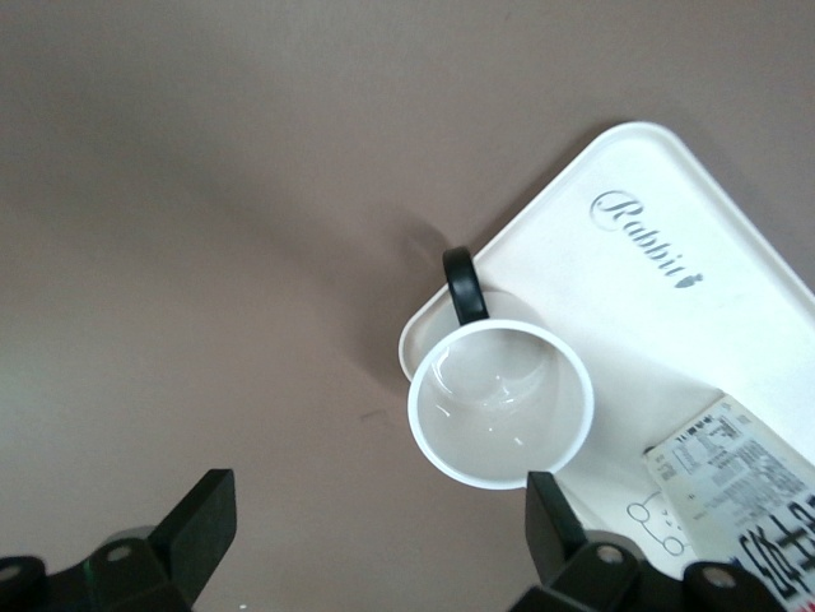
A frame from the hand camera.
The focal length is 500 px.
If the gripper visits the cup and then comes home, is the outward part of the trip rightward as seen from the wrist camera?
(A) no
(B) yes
(B)
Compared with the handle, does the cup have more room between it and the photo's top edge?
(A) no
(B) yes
(B)
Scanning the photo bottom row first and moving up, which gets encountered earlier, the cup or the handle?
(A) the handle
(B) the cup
(B)
